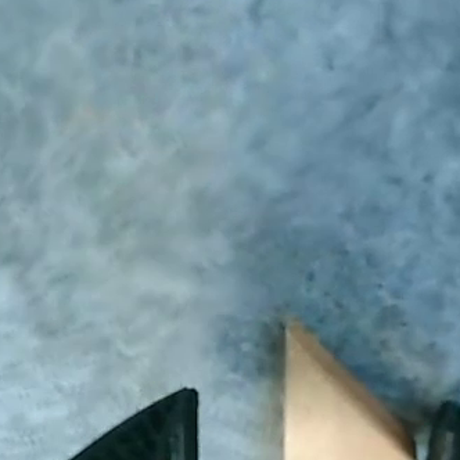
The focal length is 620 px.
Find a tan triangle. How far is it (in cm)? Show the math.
Position in the image: (345, 445)
Edges: (285, 432), (411, 435)
Span in pixels = sqrt((411 - 285)^2 + (435 - 432)^2) = 126 px
Physical span: about 2.4 cm
Distance from the camera = focal length * physical span / span in pixels = 620 * 2.4 / 126 = 11.8 cm
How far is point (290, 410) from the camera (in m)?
0.12
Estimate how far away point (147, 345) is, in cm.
12.8
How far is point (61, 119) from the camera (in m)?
0.12
